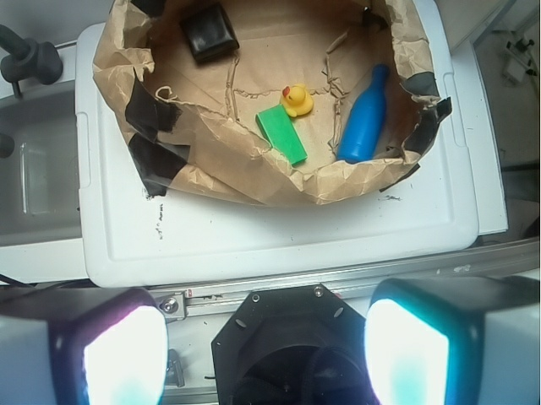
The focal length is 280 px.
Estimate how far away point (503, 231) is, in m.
0.273
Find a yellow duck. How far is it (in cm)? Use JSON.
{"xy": [297, 101], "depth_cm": 27.1}
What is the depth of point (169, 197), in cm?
28.5
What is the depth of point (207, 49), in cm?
27.1
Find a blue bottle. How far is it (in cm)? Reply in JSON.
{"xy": [367, 117], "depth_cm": 25.8}
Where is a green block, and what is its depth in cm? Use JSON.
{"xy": [275, 124], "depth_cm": 27.5}
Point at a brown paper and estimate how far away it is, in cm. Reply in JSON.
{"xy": [314, 42], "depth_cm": 29.2}
